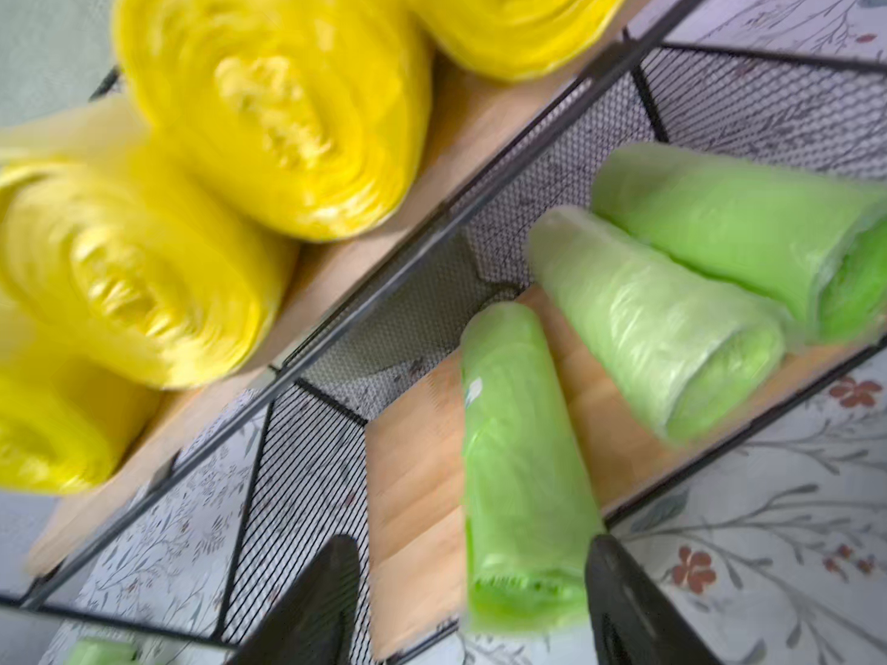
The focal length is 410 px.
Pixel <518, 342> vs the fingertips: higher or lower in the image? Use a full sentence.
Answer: Pixel <518, 342> is higher in the image.
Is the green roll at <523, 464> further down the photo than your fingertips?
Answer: No.
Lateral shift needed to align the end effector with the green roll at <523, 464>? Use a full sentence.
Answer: Measured sideways from the fingers, the position of the green roll at <523, 464> is 2.0 cm right.
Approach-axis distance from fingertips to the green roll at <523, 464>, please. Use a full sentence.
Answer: Depth-wise, along the approach, the green roll at <523, 464> lies in front of the fingers by 5.7 cm.
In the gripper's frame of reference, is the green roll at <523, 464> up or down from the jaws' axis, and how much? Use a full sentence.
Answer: For the arm to point straight at the green roll at <523, 464>, its up/down shift in the end effector's frame is 2.7 cm down.
